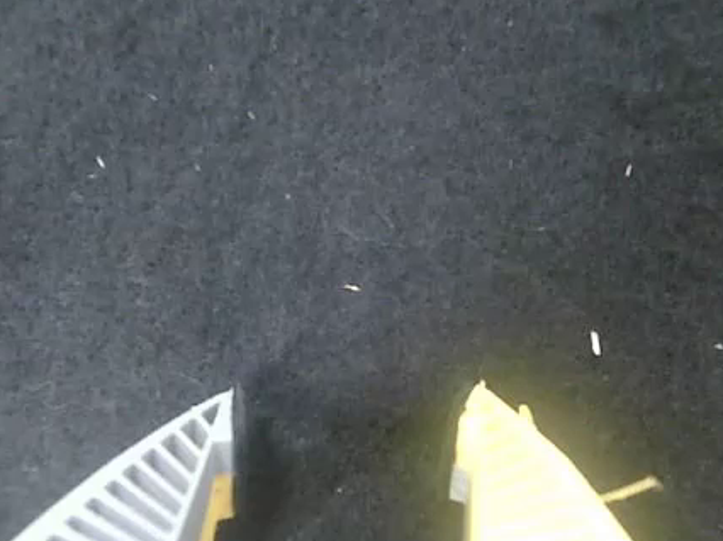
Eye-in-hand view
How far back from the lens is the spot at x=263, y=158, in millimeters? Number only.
128
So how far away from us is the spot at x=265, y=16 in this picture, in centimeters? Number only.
12.9
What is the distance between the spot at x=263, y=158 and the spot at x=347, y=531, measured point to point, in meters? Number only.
0.063
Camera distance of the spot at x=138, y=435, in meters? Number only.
0.122
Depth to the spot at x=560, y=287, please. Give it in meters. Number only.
0.134
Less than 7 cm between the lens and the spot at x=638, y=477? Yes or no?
No.
